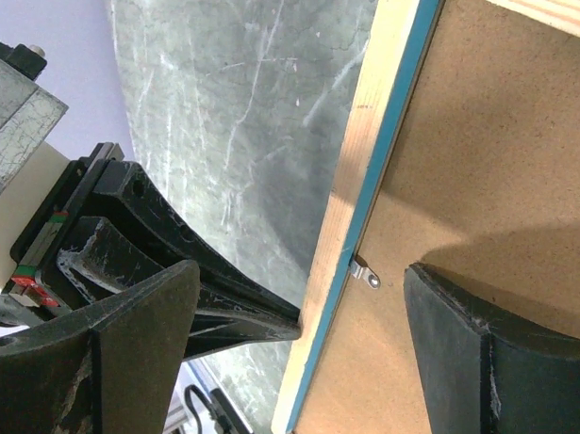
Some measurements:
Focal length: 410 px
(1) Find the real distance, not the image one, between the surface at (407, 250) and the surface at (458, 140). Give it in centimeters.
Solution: Approximately 4.8 centimeters.
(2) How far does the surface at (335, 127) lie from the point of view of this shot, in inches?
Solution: It's roughly 7.0 inches from the lens.
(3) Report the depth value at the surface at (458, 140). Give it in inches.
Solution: The camera is 4.6 inches from the surface at (458, 140).
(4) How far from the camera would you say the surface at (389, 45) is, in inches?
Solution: 4.6 inches from the camera.
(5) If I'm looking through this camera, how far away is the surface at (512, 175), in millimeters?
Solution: 107 millimeters, roughly.
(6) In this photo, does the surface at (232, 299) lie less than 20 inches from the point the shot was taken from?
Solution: Yep
